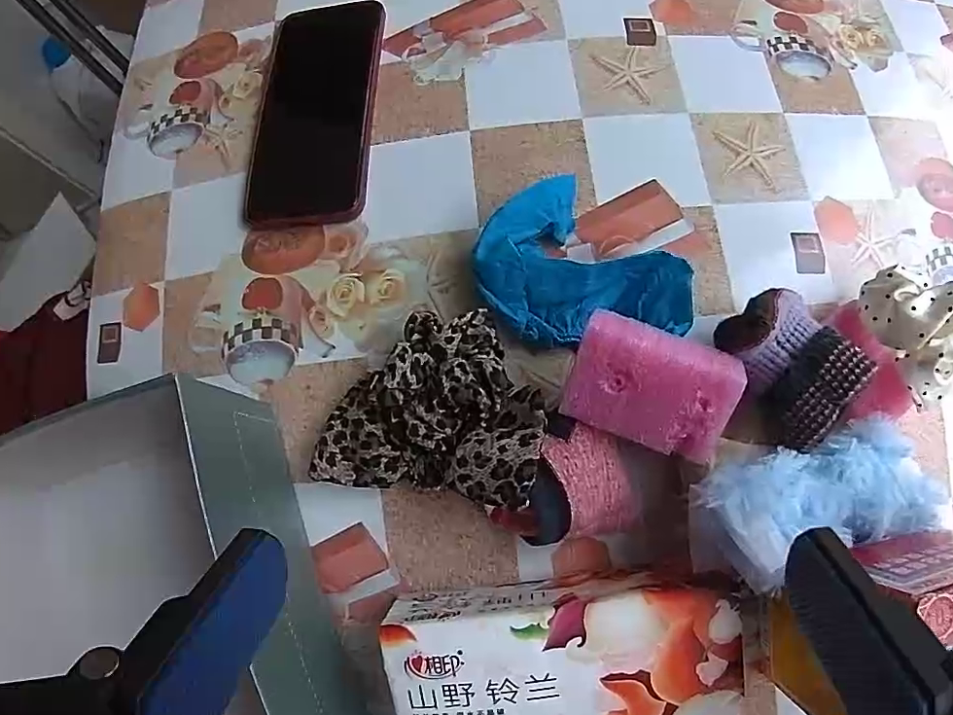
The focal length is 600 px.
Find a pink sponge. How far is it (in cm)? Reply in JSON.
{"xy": [665, 391], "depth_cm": 24.3}
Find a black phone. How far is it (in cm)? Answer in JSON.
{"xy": [319, 89], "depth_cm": 32.5}
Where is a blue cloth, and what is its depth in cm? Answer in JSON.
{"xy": [547, 300], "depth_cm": 29.1}
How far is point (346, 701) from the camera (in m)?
0.253
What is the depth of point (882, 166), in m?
0.330
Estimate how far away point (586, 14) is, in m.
0.345
